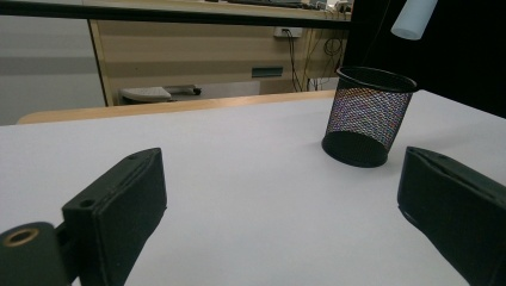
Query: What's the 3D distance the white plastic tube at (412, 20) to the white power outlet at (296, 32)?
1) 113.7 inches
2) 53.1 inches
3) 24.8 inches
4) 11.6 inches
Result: 2) 53.1 inches
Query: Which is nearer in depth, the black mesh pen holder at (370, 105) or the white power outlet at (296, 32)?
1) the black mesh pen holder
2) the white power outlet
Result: 1) the black mesh pen holder
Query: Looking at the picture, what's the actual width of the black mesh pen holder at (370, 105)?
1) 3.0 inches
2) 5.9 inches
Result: 1) 3.0 inches
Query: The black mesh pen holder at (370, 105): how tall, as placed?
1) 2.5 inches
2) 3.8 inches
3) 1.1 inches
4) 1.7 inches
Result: 2) 3.8 inches
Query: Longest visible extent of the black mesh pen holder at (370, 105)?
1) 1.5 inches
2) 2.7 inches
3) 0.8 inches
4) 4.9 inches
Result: 4) 4.9 inches
